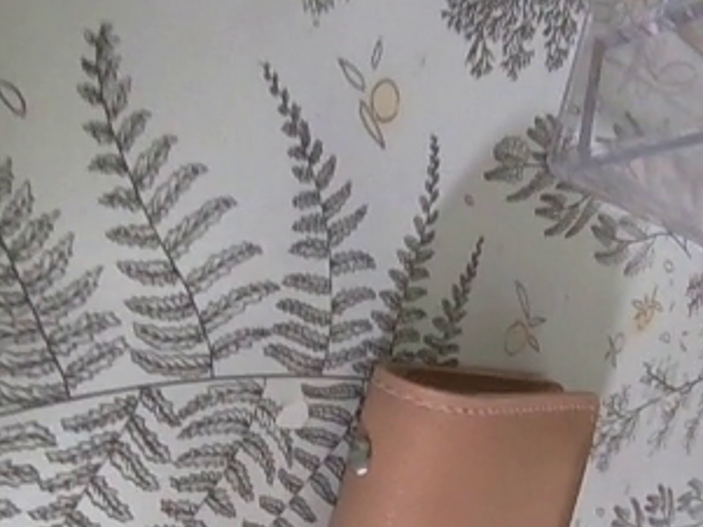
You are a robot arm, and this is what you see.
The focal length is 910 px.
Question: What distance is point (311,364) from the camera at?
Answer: 163 mm

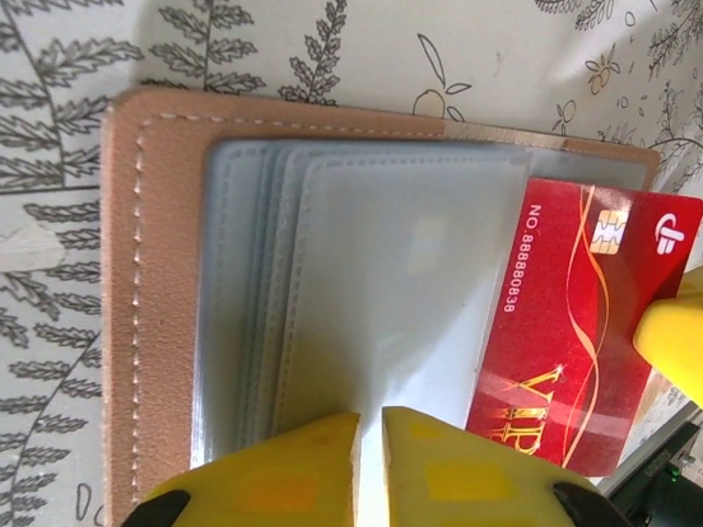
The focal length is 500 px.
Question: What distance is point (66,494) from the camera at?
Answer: 75 mm

